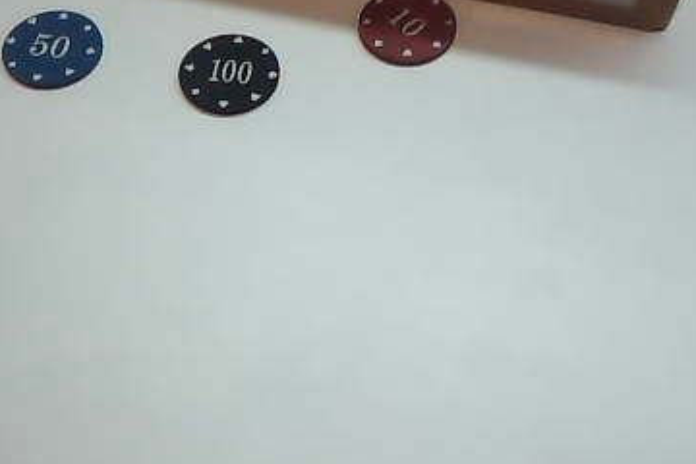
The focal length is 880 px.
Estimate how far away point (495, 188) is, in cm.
30.9
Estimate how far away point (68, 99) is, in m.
0.332
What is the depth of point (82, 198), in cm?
31.0
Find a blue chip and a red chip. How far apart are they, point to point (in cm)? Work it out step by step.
Blue chip: at (55, 47), depth ≈ 34.2 cm
Red chip: at (406, 26), depth ≈ 34.4 cm
Offset across the image ≈ 13.7 cm
Depth offset = 34.4 - 34.2 = 0.2 cm
Total distance = √(offset across the image² + depth offset²) = √(13.7² + 0.2²) = 13.7 cm
